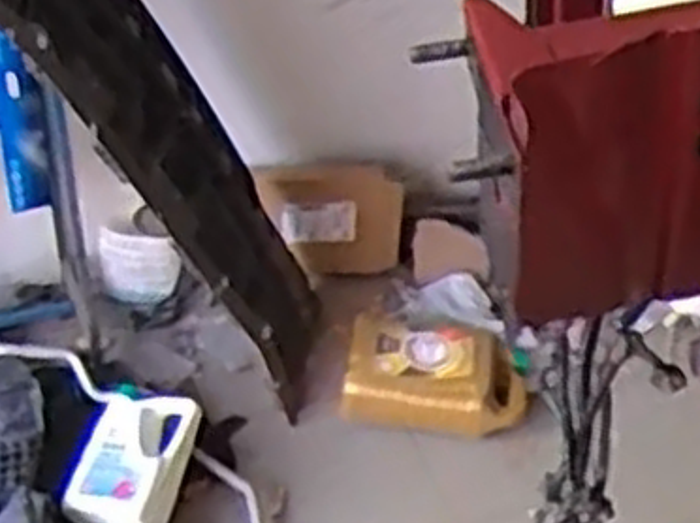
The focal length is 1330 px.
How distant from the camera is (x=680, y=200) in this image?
51.4cm

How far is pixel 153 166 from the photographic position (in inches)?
67.26

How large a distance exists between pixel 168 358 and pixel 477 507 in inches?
22.09

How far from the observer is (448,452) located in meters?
1.999

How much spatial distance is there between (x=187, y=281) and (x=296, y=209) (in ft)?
0.702

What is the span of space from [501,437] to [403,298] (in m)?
0.342

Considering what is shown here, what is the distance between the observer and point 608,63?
467 mm

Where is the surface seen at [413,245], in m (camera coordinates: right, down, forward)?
(0.110, -0.028, 2.358)

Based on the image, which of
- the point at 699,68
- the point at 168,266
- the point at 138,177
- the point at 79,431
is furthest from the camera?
the point at 168,266

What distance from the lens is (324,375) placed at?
219.0 cm

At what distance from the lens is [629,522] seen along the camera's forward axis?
6.301 feet

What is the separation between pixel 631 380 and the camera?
1915 millimetres

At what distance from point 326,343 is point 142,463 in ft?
1.512

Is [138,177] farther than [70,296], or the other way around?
[70,296]

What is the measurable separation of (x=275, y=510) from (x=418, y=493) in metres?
0.215

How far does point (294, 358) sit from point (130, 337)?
0.292 meters

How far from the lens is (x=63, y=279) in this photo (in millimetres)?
2211

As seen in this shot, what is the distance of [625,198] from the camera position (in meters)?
0.510

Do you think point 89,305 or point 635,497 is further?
point 89,305

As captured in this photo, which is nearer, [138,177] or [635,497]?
[138,177]

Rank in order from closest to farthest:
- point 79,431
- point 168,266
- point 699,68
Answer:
1. point 699,68
2. point 79,431
3. point 168,266

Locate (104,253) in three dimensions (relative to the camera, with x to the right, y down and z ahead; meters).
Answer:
(-0.402, -0.014, 2.156)

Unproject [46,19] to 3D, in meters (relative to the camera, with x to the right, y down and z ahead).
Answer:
(-0.347, -0.276, 1.496)
